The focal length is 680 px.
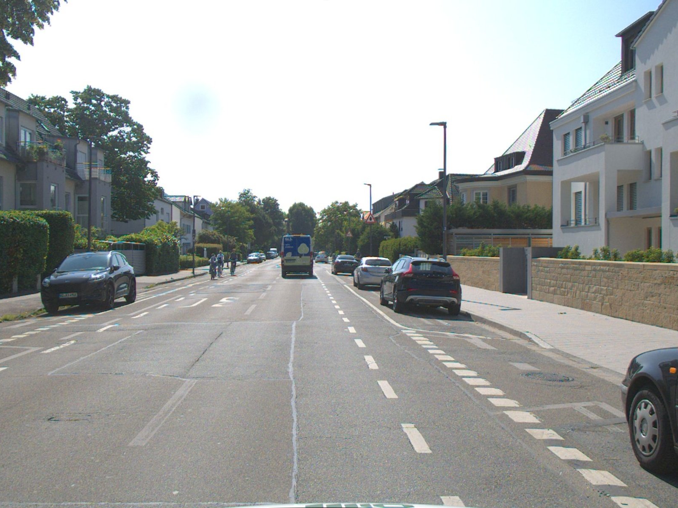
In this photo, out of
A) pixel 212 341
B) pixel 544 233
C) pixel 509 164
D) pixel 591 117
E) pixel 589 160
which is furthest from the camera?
pixel 509 164

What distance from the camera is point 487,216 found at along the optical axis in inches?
1564

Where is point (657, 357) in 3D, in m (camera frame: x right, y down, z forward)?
(2.45, 0.75, 5.33)

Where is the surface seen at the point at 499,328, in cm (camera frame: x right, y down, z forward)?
(360, 159, 1541)

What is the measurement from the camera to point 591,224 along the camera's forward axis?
32.0 m

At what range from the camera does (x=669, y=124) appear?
22381mm

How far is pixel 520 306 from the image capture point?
64.1 ft

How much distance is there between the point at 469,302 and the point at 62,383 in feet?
49.1

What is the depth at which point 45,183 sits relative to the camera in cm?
3698

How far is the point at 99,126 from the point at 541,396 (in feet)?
180

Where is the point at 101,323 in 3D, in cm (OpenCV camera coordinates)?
(-545, 153, 1558)

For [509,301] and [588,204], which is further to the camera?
[588,204]

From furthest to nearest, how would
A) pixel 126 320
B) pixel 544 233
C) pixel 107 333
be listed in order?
pixel 544 233 > pixel 126 320 > pixel 107 333

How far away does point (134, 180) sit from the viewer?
57860 mm

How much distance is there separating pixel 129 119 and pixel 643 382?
188 feet

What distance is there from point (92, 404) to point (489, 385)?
4555 millimetres

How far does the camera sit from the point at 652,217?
26.5 meters

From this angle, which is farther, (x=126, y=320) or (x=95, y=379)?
(x=126, y=320)

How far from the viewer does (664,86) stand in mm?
25533

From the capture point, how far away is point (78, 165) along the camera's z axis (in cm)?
4691

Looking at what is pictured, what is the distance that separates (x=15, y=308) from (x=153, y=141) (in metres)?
41.7

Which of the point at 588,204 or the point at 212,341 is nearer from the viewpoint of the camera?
the point at 212,341

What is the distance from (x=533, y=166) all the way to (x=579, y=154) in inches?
840
